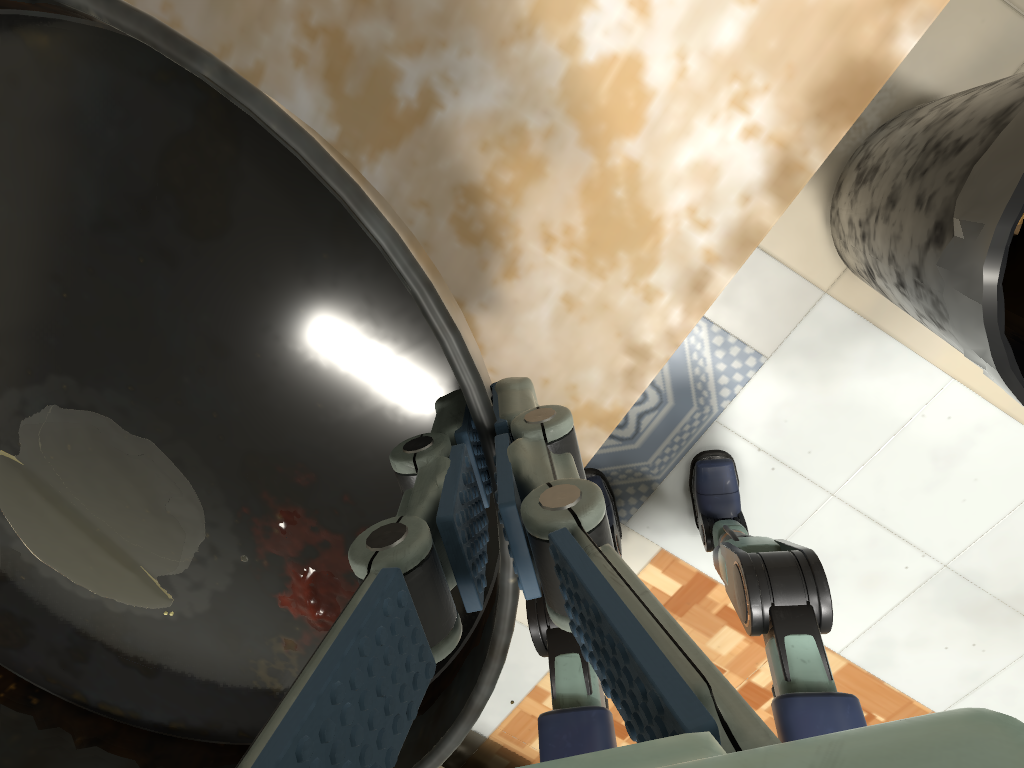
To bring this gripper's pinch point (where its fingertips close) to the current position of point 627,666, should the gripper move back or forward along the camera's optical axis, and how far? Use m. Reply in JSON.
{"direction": "back", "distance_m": 0.092}

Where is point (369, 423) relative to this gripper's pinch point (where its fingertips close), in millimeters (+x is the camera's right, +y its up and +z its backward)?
(-43, 4, -30)

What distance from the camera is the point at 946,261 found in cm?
58.1

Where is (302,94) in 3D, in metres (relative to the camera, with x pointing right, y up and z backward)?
(-0.078, 0.107, -0.215)

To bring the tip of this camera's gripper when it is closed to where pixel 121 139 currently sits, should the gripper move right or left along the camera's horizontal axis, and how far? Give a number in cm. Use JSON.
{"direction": "left", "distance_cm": 11.2}

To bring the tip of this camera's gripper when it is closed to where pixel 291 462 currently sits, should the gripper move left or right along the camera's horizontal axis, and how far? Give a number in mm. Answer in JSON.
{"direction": "left", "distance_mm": 74}

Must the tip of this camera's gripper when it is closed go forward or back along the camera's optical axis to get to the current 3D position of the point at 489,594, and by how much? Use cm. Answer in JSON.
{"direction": "forward", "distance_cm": 5.1}

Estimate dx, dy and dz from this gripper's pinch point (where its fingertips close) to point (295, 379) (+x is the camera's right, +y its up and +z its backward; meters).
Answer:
(-0.068, 0.019, -0.027)

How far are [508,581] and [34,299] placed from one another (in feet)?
0.615

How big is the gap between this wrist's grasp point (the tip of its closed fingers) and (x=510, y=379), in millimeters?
21

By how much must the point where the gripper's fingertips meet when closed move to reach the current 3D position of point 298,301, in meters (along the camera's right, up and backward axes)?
(-0.063, 0.044, -0.017)

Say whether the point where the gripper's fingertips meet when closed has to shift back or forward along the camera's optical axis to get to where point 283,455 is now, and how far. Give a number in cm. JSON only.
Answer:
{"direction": "forward", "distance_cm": 4.0}

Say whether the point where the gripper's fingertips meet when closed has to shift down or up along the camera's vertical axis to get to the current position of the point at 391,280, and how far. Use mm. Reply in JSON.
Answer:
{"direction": "up", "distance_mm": 50}

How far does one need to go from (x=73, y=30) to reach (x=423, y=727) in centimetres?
25.8

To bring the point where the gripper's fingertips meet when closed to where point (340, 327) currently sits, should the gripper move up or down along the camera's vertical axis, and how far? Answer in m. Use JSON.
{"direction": "up", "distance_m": 0.036}

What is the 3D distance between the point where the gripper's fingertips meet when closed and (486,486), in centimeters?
1.4

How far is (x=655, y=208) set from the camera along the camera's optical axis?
0.702ft

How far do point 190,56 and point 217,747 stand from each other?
0.966 feet

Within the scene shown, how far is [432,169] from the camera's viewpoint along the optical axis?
0.719 ft

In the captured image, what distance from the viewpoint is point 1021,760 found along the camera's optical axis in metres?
0.036
